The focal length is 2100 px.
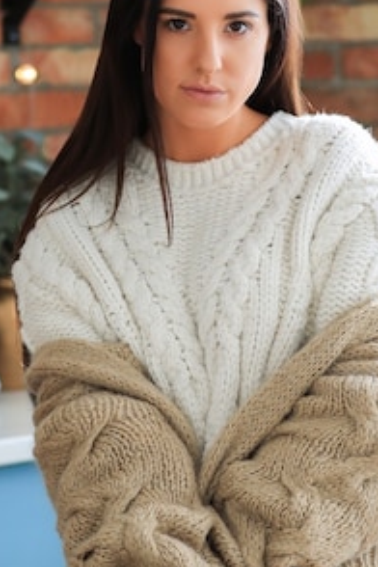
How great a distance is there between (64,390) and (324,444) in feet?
0.89

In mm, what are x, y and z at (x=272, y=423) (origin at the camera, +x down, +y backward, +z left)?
(132, -1985, -79)

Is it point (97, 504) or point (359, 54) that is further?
point (359, 54)

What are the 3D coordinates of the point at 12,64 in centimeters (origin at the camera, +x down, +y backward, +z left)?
(-40, -387, 33)

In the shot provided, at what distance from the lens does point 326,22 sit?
12.8ft

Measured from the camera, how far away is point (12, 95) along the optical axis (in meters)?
3.88

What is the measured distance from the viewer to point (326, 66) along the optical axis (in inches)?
154

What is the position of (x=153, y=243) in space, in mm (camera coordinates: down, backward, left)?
(-40, -2111, 36)

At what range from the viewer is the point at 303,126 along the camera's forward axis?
213 centimetres

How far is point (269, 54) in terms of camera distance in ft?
7.08

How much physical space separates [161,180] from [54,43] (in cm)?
184

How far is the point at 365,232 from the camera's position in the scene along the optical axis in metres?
2.04

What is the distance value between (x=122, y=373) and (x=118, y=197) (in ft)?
0.69

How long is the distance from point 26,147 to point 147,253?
66.1 inches

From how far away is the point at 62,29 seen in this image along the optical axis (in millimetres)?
3936

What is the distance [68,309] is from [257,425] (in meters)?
0.24

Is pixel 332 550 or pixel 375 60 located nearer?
pixel 332 550

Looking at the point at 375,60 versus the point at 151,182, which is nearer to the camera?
the point at 151,182

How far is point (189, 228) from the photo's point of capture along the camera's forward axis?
212 cm

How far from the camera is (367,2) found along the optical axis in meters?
3.84

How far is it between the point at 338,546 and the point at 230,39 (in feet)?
1.68
